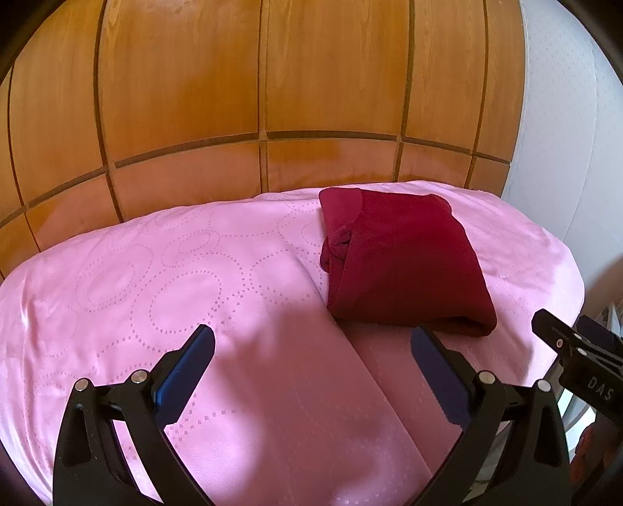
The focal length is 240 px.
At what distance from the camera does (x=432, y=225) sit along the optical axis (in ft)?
1.09

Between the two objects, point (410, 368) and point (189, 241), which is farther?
point (189, 241)

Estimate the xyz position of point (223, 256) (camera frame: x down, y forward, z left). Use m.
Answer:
(0.001, 0.331, 0.126)

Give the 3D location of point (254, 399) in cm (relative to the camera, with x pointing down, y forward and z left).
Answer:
(12.8, 18.1, 5.0)

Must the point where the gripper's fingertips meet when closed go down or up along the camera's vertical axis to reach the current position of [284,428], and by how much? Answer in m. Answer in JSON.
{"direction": "down", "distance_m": 0.110}

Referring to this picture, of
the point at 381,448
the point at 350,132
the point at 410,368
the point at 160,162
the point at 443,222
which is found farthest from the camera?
the point at 350,132

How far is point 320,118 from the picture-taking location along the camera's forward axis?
0.49m

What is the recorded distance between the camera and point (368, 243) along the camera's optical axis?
0.30 meters

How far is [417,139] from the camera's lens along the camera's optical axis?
605 millimetres

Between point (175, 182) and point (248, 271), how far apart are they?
1.107 feet

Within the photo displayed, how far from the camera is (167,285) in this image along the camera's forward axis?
0.28m

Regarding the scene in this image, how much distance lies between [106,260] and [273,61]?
508 mm

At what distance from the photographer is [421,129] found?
584 mm

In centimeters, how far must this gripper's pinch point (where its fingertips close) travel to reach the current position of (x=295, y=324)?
12.6

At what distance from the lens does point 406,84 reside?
480 mm

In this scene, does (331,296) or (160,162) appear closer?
(331,296)

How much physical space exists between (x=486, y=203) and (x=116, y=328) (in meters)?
0.97

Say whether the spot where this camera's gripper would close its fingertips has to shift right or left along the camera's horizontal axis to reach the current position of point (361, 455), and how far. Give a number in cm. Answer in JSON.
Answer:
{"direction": "right", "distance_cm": 4.3}

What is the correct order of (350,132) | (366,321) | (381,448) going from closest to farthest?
(381,448)
(366,321)
(350,132)

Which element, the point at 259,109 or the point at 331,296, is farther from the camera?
the point at 259,109

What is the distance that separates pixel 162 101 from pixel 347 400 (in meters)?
0.57

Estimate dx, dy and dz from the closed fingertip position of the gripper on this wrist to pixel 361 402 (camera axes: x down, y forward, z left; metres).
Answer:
(0.099, 0.055, -0.047)

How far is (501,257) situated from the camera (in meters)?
0.40

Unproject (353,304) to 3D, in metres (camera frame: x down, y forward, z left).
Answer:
(0.056, 0.264, -0.048)

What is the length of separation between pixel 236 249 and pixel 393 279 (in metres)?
0.22

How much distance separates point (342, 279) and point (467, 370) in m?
0.21

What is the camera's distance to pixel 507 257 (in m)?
0.41
